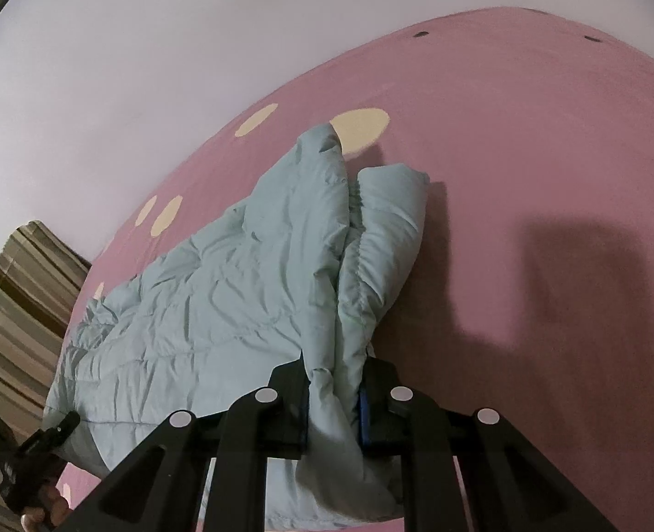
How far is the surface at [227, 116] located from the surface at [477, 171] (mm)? 708 mm.
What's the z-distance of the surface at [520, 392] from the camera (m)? 0.103 m.
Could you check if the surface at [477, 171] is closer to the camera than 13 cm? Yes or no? No.
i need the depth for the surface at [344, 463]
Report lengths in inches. 2.6 in.
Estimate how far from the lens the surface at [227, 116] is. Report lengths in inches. 26.4 in.
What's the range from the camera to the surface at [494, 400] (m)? 0.108 m.
